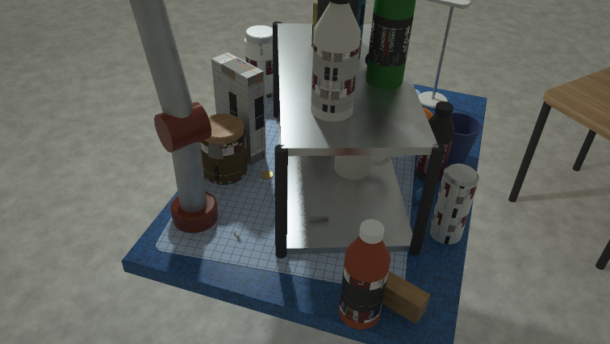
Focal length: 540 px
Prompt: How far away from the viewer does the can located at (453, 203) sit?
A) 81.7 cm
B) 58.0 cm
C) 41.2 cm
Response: A)

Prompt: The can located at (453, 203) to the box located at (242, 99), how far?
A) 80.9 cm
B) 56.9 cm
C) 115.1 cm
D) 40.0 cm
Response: D)

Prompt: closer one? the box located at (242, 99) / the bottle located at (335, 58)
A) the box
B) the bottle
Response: B)

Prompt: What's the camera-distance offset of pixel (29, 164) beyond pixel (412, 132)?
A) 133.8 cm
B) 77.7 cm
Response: A)

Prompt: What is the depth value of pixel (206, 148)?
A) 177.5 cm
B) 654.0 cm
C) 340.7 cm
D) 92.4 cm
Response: D)

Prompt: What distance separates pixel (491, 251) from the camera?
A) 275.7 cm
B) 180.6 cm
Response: B)

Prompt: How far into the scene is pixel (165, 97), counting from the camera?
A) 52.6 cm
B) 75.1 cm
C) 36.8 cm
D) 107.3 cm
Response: B)

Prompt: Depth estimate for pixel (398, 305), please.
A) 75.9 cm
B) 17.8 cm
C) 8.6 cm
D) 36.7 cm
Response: A)

